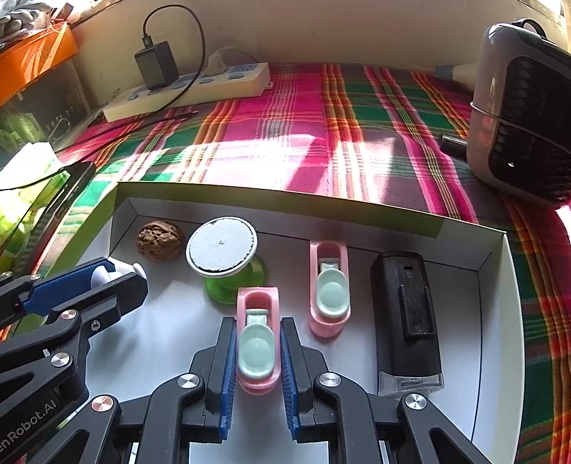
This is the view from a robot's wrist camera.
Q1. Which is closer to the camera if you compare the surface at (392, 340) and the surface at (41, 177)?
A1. the surface at (392, 340)

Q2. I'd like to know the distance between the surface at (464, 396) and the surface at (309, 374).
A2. about 3.4 inches

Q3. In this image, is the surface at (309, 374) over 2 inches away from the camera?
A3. yes

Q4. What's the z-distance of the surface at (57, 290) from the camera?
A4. about 4.2 inches

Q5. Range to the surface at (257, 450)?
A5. about 3.7 inches

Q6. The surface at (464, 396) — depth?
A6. about 3.8 inches

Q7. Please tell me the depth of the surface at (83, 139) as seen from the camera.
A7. about 13.5 inches

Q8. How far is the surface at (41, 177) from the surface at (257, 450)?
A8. about 13.6 inches

